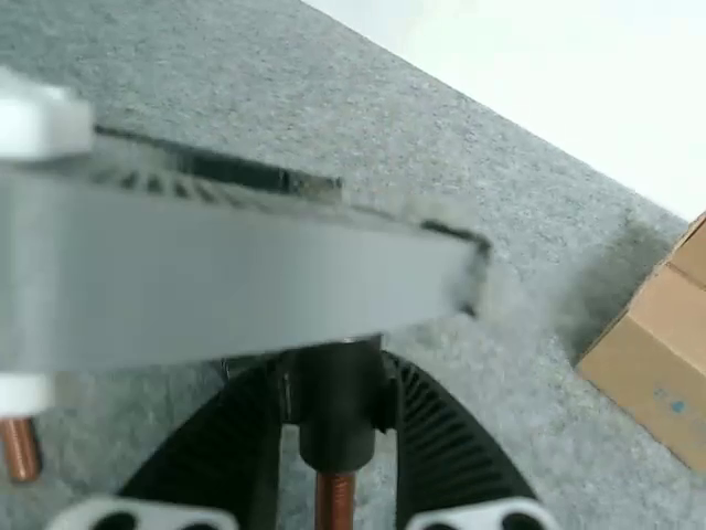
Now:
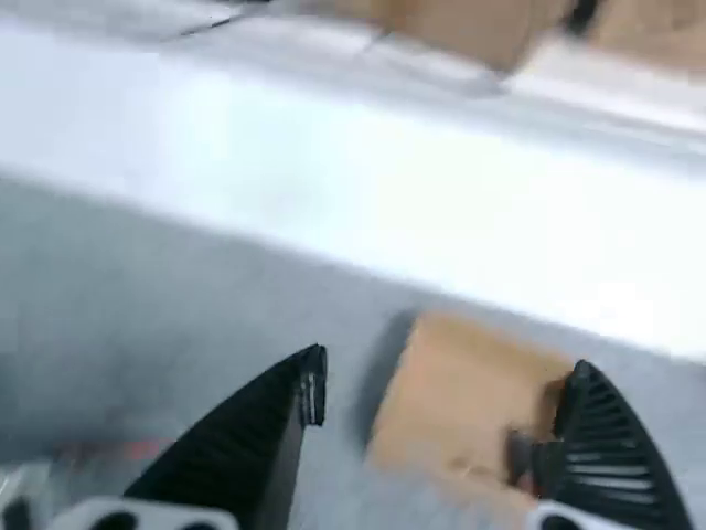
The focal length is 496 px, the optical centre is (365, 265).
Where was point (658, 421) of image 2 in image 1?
out of view
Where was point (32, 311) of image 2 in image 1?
[231, 74]
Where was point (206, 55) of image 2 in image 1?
out of view
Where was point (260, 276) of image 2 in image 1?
[479, 139]
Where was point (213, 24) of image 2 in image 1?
out of view
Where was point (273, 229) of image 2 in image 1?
[510, 94]
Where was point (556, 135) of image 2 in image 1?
out of view
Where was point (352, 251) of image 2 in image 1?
[604, 148]
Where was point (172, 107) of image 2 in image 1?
out of view
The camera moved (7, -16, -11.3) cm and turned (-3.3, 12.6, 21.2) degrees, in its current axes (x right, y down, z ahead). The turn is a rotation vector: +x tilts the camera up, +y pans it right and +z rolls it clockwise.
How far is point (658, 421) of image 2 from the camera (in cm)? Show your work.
Match in image 1: out of view, so can't triangulate
Depth ≈ 47.5 cm
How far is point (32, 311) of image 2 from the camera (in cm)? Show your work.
Match in image 1: (231, 74)
Lens distortion: small
Without the rotation = (231, 74) rotated by (3.3, -12.6, -21.2) degrees = (25, 110)
Parallax in y = 110 - 311 = -201 px
Pixels from centre = 110 - 265 = -155 px
Depth = (focal length × move down - pixels from centre × move ahead) / parallax = (496 × (-16) - (-155) × (-11.3)) / (-201) = (-7936 - 1751.5) / (-201) = -9687.5 / (-201) = 48.2 cm
